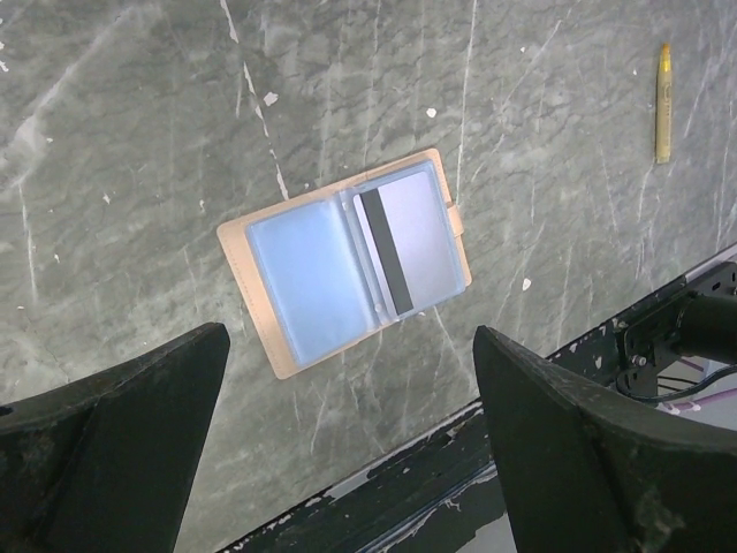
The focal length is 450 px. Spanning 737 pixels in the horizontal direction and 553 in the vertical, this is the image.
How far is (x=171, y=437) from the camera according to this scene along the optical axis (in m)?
0.107

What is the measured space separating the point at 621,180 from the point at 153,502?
1.443ft

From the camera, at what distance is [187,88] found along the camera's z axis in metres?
0.242

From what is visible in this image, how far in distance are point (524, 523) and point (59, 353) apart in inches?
9.30

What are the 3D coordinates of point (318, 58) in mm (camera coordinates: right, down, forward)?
(-30, -134, 271)

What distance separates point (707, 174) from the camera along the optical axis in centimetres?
46.9

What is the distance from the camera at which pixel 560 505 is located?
83 mm

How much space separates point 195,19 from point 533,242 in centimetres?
28.6

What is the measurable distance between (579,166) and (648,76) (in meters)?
0.119

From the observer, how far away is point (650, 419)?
73mm

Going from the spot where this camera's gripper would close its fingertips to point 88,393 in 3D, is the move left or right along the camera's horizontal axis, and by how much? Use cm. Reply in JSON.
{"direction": "left", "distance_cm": 5.5}

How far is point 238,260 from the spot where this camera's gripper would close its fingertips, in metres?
0.141

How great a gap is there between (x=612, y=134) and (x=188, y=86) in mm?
349

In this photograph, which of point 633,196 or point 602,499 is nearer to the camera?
point 602,499

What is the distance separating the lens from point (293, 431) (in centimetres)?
29.8

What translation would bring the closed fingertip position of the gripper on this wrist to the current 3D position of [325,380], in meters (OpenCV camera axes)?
(-0.029, 0.049, 0.154)

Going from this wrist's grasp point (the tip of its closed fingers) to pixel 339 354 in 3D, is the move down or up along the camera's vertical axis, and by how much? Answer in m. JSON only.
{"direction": "down", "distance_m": 0.032}

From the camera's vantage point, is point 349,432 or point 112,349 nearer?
point 112,349

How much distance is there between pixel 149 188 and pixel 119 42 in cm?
7.3

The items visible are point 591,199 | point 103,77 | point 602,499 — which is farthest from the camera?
point 591,199

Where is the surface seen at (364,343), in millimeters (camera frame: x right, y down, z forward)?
(-2, 45, 313)

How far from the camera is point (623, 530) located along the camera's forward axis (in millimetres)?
66

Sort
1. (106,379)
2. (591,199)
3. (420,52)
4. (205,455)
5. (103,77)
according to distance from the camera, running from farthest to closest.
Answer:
1. (591,199)
2. (420,52)
3. (205,455)
4. (103,77)
5. (106,379)

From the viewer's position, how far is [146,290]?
247 mm

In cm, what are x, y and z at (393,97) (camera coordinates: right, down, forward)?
(1.7, -12.0, 29.7)

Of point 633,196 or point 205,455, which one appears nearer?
point 205,455

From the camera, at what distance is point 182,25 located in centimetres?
23.7
